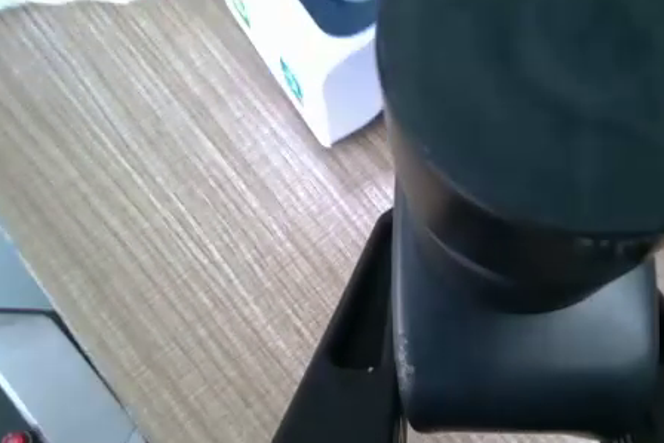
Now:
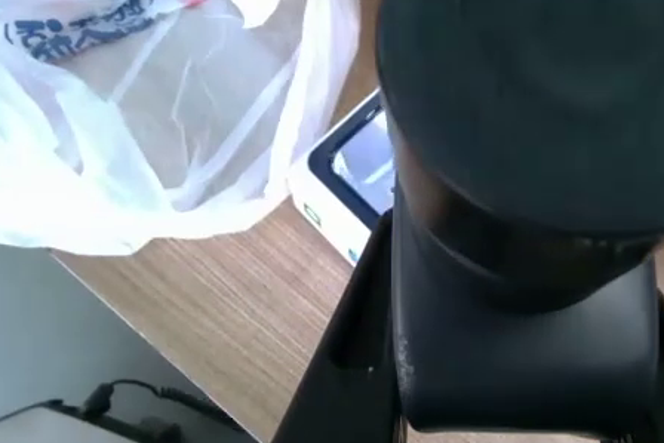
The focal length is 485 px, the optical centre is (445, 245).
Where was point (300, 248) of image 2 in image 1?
[223, 66]
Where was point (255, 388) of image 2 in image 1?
[93, 263]
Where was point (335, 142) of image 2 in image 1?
out of view
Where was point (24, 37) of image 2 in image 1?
out of view
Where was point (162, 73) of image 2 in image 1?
out of view
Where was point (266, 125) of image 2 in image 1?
out of view
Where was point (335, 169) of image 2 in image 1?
out of view
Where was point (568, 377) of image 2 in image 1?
on the gripper
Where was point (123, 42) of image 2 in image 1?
out of view
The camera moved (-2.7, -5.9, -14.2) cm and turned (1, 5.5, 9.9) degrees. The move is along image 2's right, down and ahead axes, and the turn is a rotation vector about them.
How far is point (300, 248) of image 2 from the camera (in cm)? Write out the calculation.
Same point in image 1: (223, 66)
Lens distortion: small
Corrected for the turn = (223, 66) rotated by (-1, -5.5, -9.9) degrees = (137, 113)
Disparity in x = 137 − 300 = -163 px
Pixels from centre = 137 − 445 = -308 px
Depth = (focal length × move right − pixels from centre × move ahead) ÷ disparity = (485 × (-2.7) − (-308) × (-14.2)) ÷ (-163) = (-1309.5 − 4373.6) ÷ (-163) = -5683.1 ÷ (-163) = 34.9 cm
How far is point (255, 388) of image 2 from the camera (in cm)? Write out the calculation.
Same point in image 1: (93, 263)
Lens distortion: small
Corrected for the turn = (93, 263) rotated by (-1, -5.5, -9.9) degrees = (26, 343)
Disparity in x = 26 − 255 = -229 px
Pixels from centre = 26 − 445 = -419 px
Depth = (focal length × move right − pixels from centre × move ahead) ÷ disparity = (485 × (-2.7) − (-419) × (-14.2)) ÷ (-229) = (-1309.5 − 5949.8) ÷ (-229) = -7259.3 ÷ (-229) = 31.7 cm
